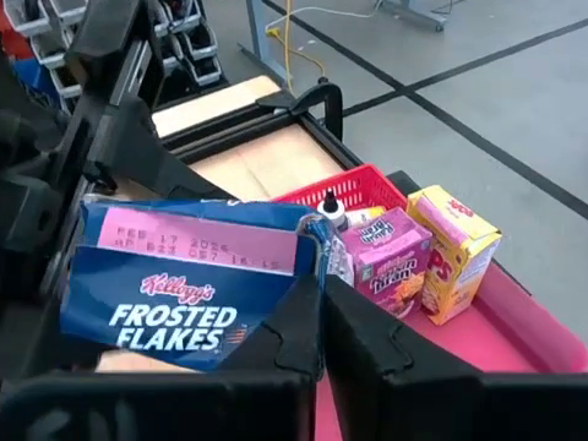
1. Tell me which of point (x=185, y=110) and the blue box at (x=190, y=288) sits nearer to the lens. Tell me briefly.
The blue box at (x=190, y=288), I think.
2. Tell me which of the red tray at (x=366, y=190) and point (x=506, y=361) sits nearer to the lens. Tell me briefly.
Point (x=506, y=361), I think.
3. Tell me which of point (x=537, y=72) and point (x=145, y=281) sits nearer to the lens. Tell me briefly.
Point (x=145, y=281), I think.
4. Tell me which of point (x=548, y=199) and point (x=90, y=148) sits nearer to the lens. Tell me briefly.
Point (x=90, y=148), I think.
5. What's the camera's distance to point (x=523, y=172)? Measure in metres. Tell me briefly.
Estimated at 1.674m.
6. Using depth, how far is the red tray at (x=366, y=190) from the blue box at (x=190, y=288)? Measure in metres. Tell me briefly.
~0.421m
7. Roughly how far is point (x=145, y=281) from point (x=523, y=172) in the actual scene? Measure in metres. Tell me briefly.
I get 1.863m.
